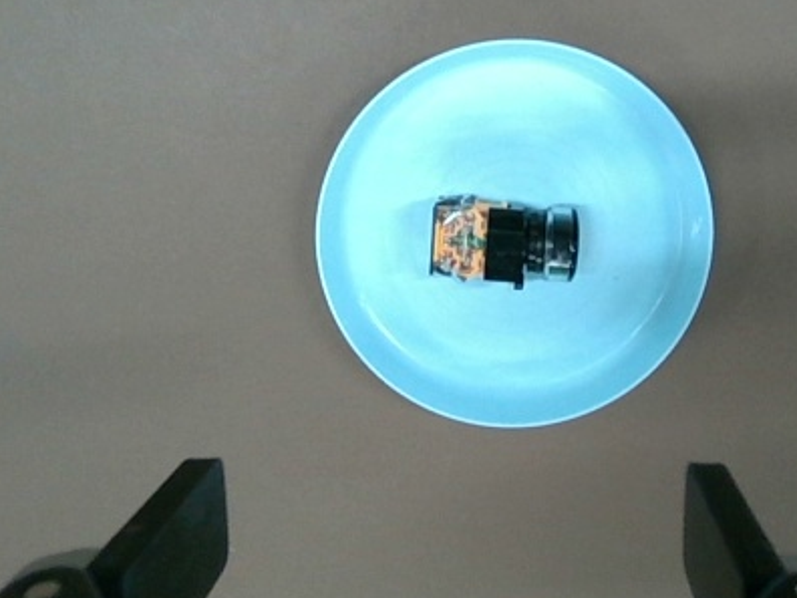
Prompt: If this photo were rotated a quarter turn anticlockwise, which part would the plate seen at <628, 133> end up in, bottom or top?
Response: top

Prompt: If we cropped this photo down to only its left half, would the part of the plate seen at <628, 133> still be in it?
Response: no

